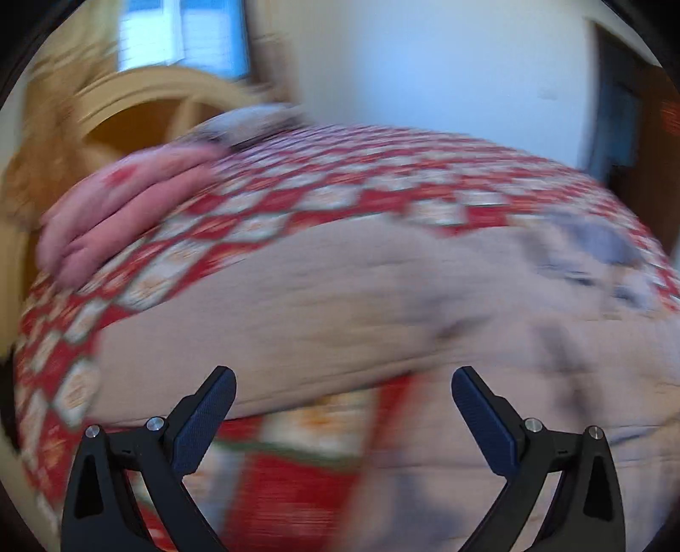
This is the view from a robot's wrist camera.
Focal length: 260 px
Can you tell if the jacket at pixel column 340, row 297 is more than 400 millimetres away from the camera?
No
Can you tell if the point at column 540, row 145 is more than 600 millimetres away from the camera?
Yes
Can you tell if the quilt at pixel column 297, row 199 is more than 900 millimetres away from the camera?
No
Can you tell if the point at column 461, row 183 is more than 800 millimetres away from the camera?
No
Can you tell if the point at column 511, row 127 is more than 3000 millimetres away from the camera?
No
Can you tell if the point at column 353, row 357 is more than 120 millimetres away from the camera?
Yes
